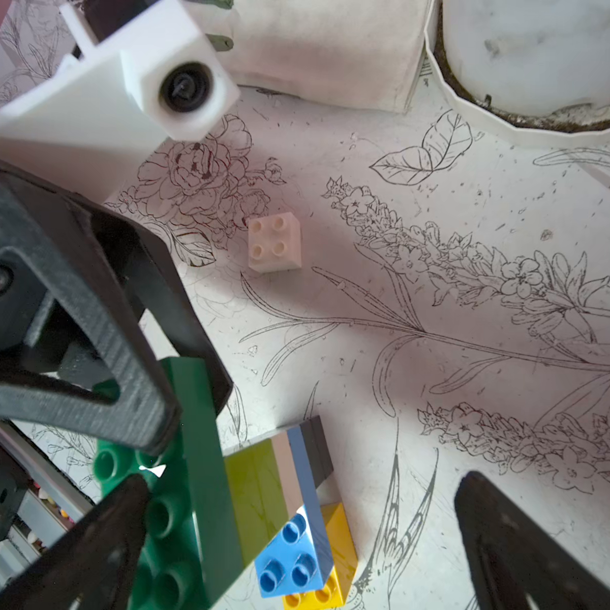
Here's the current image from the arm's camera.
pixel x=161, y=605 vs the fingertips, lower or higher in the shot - lower
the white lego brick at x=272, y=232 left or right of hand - left
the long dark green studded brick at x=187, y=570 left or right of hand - left
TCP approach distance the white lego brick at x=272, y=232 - 16.2 cm
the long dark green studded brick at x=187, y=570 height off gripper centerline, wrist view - down by 1.1 cm
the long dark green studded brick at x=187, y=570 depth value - 8.9 cm
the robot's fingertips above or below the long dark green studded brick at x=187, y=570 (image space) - above
